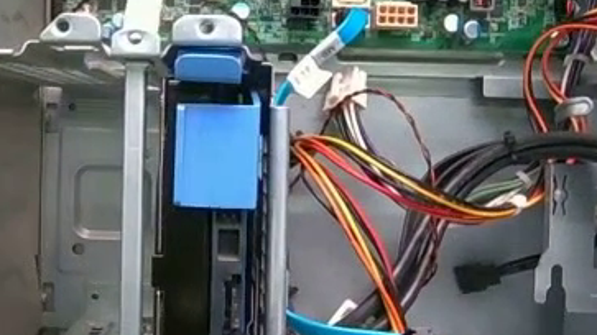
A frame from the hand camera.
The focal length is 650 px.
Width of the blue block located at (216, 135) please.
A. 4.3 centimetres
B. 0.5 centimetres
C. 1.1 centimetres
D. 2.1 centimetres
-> D
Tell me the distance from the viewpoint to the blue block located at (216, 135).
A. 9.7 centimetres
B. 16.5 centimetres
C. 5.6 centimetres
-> B
